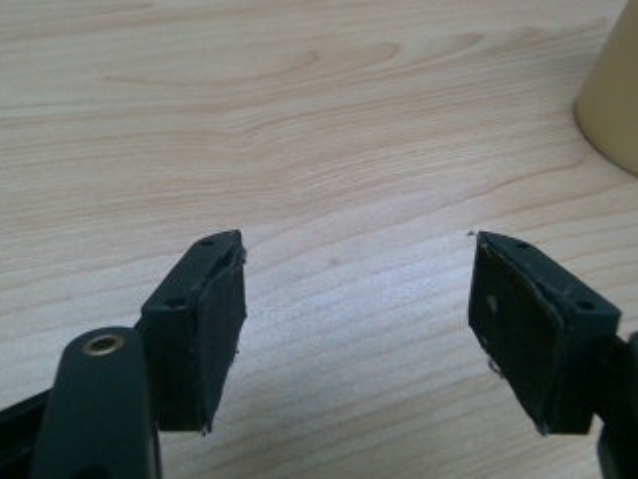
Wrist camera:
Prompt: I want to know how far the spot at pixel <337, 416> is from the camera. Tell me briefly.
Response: 12.2 centimetres or so.

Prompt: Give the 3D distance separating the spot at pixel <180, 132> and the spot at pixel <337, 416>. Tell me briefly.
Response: Straight line: 12.5 centimetres.

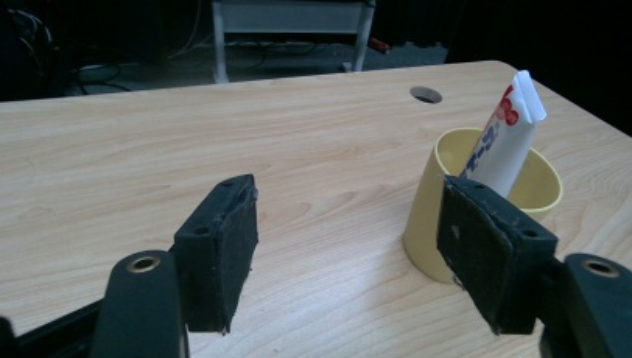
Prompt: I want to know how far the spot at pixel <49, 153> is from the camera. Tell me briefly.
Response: 32.2 centimetres or so.

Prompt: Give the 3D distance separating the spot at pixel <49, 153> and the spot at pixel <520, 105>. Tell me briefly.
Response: Straight line: 39.2 centimetres.

